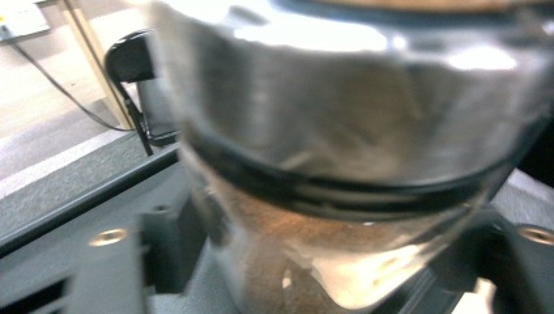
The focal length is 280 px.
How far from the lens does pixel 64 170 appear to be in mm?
1307

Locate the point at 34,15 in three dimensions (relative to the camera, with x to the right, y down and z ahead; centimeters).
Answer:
(-146.8, -86.0, 170.7)

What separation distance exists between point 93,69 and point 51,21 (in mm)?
334

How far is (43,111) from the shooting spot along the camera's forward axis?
170.5cm

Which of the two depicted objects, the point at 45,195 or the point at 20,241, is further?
the point at 45,195

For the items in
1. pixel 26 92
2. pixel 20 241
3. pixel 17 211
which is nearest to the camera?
pixel 20 241

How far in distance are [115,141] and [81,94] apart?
600 millimetres

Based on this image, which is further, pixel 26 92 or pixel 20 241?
pixel 26 92

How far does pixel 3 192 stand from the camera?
1.21 m

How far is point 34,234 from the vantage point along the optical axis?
0.631ft

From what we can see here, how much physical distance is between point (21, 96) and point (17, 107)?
0.233 ft

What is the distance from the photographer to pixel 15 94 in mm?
1596

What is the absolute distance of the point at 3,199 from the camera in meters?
1.19

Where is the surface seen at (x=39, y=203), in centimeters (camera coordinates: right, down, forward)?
(-99.9, 19.4, 118.3)

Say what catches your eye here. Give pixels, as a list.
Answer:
- jar (346, 131)

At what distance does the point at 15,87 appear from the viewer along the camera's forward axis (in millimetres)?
1595

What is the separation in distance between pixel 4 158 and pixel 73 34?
36.99 inches

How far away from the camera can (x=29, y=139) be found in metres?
1.46
